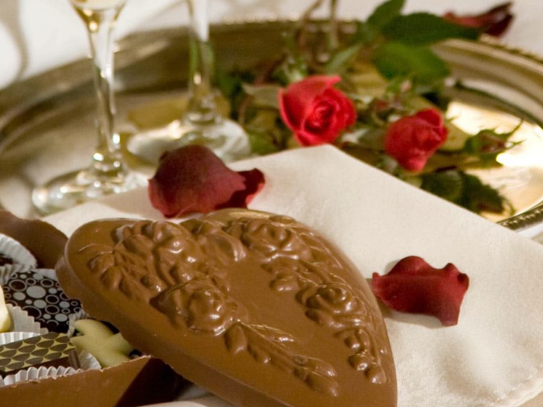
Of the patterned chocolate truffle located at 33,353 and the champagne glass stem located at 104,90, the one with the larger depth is the champagne glass stem.
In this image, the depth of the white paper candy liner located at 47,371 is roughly 468 mm.
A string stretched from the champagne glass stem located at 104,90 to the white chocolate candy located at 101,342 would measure 201 mm.
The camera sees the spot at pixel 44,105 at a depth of 769 mm.
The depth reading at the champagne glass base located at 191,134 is 733 mm.
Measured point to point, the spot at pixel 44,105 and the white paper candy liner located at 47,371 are 326 mm apart.
